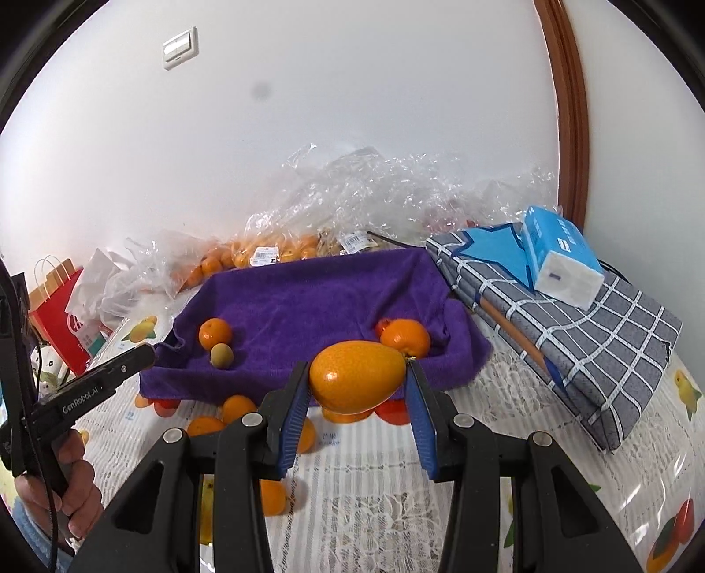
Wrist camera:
What is the distance between the camera and the grey checked cloth? Report lengths in centimeters. Just the number.
=> 18.0
What width must the gripper clear to close on the large orange oval fruit at (353, 377)? Report lengths in centimeters. Just the number.
=> 4.0
How far away does the blue tissue pack sit from the point where this was shot? Report lengths in centimeters. Just the number.
=> 23.2
